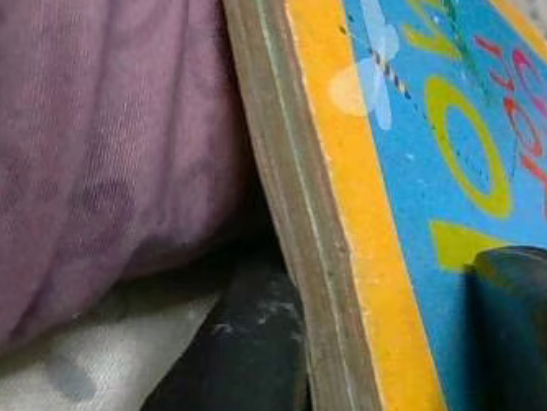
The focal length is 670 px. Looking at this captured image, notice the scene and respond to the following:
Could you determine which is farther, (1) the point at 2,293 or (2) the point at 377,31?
(2) the point at 377,31

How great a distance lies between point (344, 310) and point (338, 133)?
26mm

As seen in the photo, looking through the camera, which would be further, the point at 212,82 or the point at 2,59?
the point at 212,82

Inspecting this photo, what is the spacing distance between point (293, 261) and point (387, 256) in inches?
0.49

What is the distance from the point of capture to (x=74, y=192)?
72mm

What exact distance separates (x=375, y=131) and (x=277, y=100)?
0.056ft

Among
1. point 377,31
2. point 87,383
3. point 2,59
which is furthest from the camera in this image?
point 377,31

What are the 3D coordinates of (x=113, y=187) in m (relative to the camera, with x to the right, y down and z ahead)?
(-0.017, -0.002, 0.075)

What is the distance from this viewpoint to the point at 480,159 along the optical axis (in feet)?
0.437

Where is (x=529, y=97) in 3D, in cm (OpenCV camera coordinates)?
(7.6, -3.2, 19.2)

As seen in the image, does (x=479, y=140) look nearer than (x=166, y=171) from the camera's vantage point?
No

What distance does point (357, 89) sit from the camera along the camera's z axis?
104 mm

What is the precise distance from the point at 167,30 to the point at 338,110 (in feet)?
0.085

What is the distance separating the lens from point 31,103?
0.067 m

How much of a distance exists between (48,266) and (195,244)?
0.084 feet

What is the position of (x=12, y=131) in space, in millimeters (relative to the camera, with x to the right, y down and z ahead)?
(-24, -7, 66)

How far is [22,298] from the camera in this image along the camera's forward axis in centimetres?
7.0

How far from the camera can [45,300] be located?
7.6 cm

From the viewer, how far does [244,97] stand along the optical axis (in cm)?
9.7

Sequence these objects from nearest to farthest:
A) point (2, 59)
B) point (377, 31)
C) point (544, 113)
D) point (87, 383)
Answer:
point (2, 59) < point (87, 383) < point (377, 31) < point (544, 113)

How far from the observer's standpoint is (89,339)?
9.0 cm

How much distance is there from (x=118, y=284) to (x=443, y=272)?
0.047 metres

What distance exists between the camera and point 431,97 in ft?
0.419
